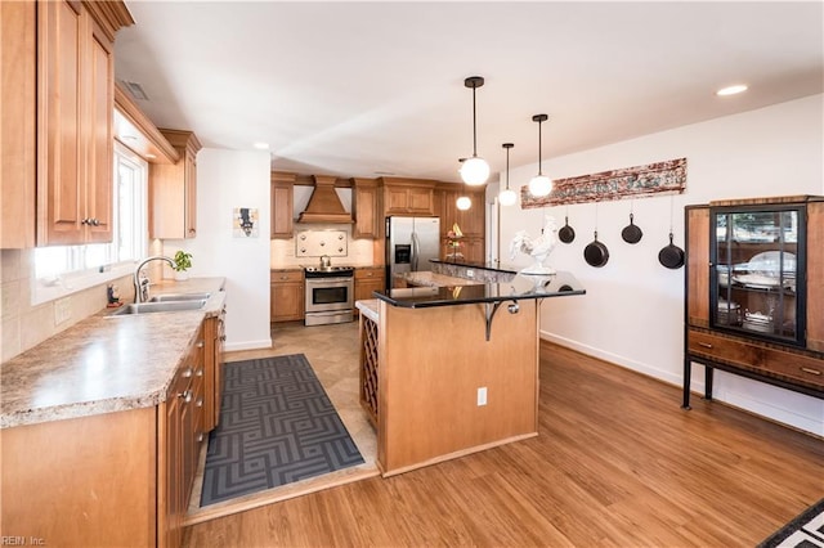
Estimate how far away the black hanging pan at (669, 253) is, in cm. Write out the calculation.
Edge pixels: (671, 231), (671, 269)
Physical size: about 36.6 cm
Size in pixels = 269 - 231 = 38 px
Focal length: about 390 px
Depth = focal length * physical size / size in pixels = 390 * 36.6 / 38 = 375.6 cm
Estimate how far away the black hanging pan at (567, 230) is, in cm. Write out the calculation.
Edge pixels: (566, 216), (566, 244)
Physical size: about 34.9 cm
Size in pixels = 244 - 216 = 28 px
Depth = focal length * physical size / size in pixels = 390 * 34.9 / 28 = 486.1 cm
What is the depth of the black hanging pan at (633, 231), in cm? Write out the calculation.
Edge pixels: (632, 213), (632, 244)
Physical size: about 33.4 cm
Size in pixels = 244 - 213 = 31 px
Depth = focal length * physical size / size in pixels = 390 * 33.4 / 31 = 420.2 cm
